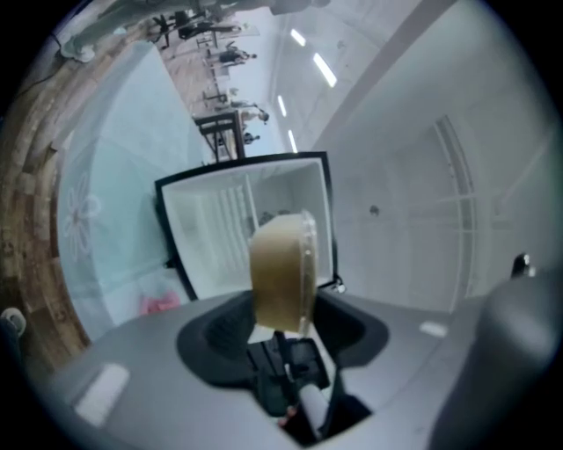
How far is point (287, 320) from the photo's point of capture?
0.099 metres

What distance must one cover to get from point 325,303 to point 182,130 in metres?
0.754

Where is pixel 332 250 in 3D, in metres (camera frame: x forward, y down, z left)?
(0.388, 0.078, -0.151)

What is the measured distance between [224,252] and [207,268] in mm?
111

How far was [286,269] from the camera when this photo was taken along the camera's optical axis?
9.9 cm

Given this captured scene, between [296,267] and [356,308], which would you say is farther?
[296,267]

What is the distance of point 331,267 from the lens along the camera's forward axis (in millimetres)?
399

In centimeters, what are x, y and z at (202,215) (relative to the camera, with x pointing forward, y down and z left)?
(47.0, -3.5, 31.0)

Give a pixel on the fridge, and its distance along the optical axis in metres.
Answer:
(237,229), 0.518 metres

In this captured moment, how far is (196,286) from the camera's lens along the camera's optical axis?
321 millimetres

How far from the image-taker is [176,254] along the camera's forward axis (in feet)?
0.962

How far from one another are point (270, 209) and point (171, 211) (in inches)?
13.66

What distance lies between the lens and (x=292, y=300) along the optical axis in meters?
0.097

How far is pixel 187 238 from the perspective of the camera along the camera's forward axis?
1.099ft

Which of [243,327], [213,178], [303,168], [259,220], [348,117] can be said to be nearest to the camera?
[243,327]

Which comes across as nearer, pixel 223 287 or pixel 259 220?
pixel 223 287

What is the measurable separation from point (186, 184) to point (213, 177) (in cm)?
7.1

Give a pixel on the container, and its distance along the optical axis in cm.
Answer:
(282, 271), 9.9 cm

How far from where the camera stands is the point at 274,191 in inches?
20.58
